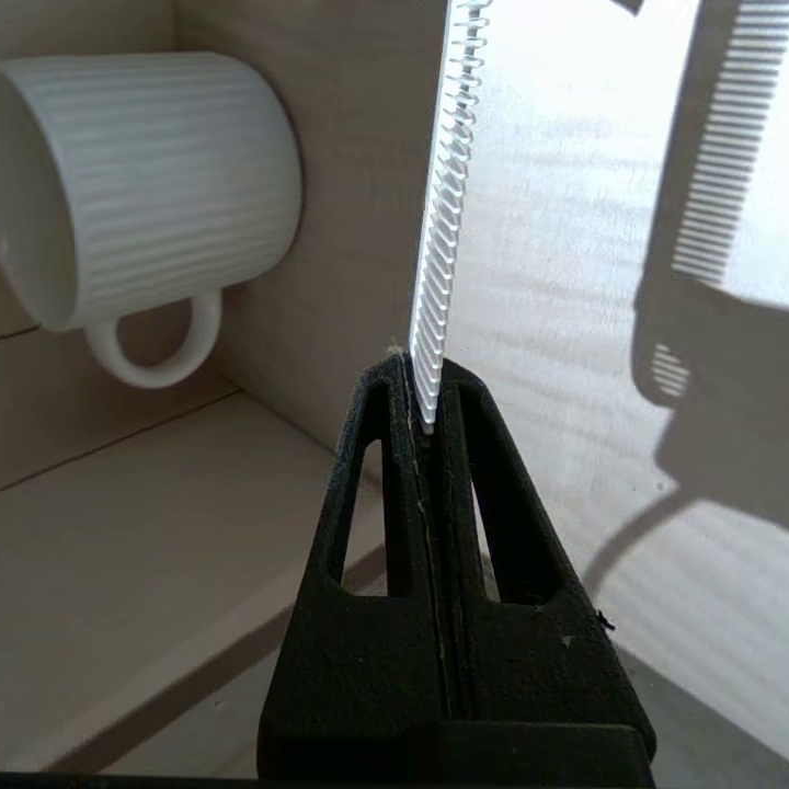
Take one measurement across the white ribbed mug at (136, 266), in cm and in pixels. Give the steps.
True size ≈ 12.3 cm
Edges: (129, 55), (141, 386)
Apparent size = √((141 - 129)² + (386 - 55)²) = 331 px
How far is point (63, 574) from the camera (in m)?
0.257
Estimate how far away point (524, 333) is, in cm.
22.9
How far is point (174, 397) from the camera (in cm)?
35.0
